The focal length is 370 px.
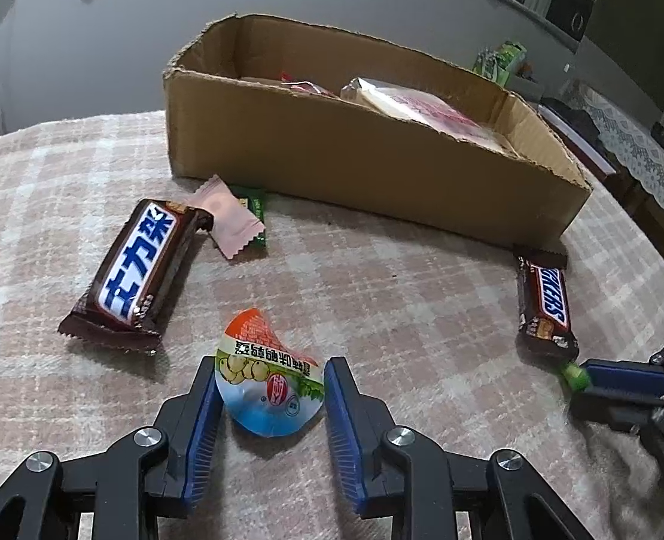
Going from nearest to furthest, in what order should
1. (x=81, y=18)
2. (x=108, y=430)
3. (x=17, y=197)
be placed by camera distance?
(x=108, y=430) < (x=17, y=197) < (x=81, y=18)

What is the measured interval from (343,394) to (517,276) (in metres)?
0.161

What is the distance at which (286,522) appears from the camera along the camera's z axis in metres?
0.097

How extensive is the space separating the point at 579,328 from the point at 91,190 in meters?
0.301

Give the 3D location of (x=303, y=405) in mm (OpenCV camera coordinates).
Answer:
(-8, 42, 111)

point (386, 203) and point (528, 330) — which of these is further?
point (386, 203)

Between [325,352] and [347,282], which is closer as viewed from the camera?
[325,352]

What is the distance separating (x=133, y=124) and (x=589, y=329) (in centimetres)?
33.8

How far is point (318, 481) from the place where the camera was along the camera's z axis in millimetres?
109

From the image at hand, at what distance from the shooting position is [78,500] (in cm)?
5.5

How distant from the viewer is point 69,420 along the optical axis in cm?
9.5

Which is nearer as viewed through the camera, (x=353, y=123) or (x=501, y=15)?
(x=353, y=123)

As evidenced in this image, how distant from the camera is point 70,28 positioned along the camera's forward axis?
15.45 inches

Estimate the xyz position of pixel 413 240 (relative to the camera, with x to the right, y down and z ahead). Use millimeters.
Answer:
(46, -16, 203)

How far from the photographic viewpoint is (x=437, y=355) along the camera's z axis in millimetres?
156

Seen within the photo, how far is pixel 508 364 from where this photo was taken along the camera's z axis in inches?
6.41

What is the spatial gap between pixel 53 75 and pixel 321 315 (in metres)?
0.650

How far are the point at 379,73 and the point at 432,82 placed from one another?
0.162ft

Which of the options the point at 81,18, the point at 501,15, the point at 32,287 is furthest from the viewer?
the point at 501,15

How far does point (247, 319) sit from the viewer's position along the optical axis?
119 mm

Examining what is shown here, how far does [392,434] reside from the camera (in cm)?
8.0

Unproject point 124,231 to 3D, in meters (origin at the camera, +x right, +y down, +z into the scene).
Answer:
(-0.082, -0.016, 0.129)

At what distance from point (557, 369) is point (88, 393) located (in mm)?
217
